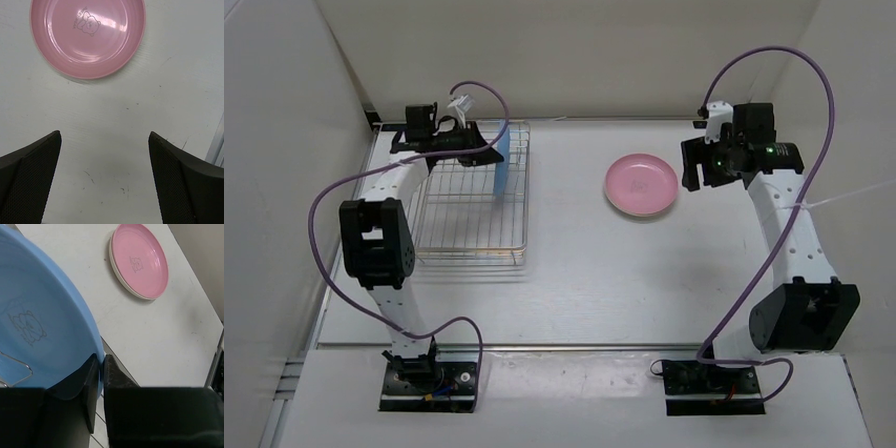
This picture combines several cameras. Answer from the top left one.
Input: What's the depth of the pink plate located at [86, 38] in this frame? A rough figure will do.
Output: 14 inches
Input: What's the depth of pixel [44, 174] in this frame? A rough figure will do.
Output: 4 inches
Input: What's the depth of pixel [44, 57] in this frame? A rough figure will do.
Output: 13 inches
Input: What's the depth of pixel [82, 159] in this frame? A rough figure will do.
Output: 15 inches
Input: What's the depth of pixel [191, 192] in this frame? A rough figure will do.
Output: 3 inches
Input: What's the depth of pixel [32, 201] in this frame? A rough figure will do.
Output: 4 inches
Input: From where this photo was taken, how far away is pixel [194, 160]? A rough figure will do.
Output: 3 inches
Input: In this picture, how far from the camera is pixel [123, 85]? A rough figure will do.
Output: 14 inches
